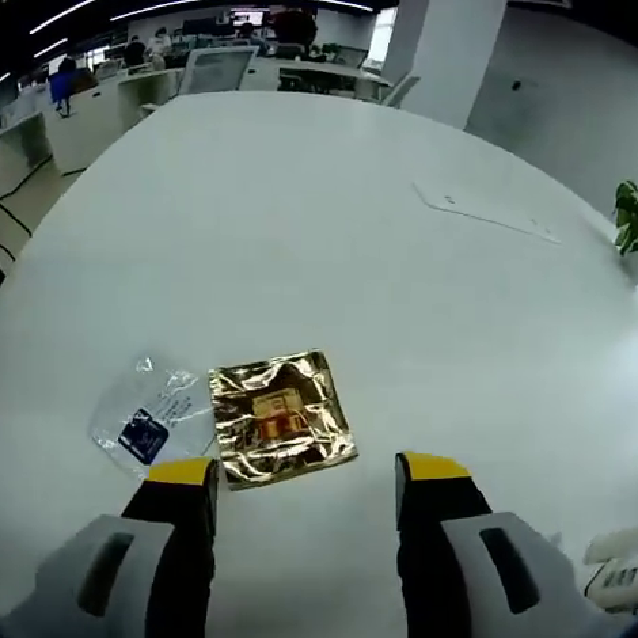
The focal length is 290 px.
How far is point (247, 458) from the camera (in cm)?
12.3
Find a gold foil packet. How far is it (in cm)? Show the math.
Location: (281, 424)
Edges: (217, 432), (339, 401)
Size in the image = sqrt((339 - 217)**2 + (432 - 401)**2) = 126 px
Actual size ~ 6.3 cm
Distance from the camera = focal length * actual size / size in the image = 290 * 6.3 / 126 = 14.5 cm
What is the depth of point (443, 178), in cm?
35.2
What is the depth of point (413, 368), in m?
0.17
